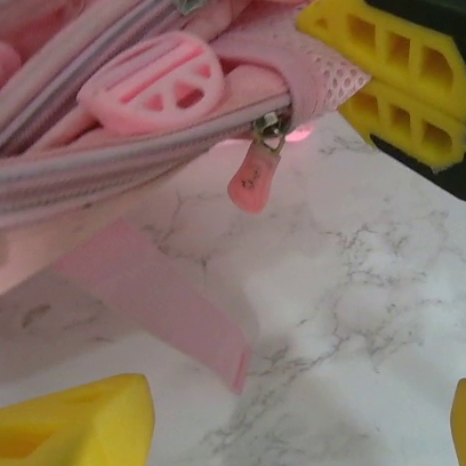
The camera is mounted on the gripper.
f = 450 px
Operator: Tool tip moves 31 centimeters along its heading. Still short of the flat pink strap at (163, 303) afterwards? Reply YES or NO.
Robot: NO
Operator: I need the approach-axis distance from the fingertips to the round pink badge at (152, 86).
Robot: 3.9 centimeters
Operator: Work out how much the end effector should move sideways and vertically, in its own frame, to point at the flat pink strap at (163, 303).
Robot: 7.7 centimeters left, 6.8 centimeters down
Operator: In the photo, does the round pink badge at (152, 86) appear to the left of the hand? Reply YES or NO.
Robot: YES
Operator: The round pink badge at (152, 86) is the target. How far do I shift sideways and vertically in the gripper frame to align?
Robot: 3.5 centimeters left, 5.7 centimeters up
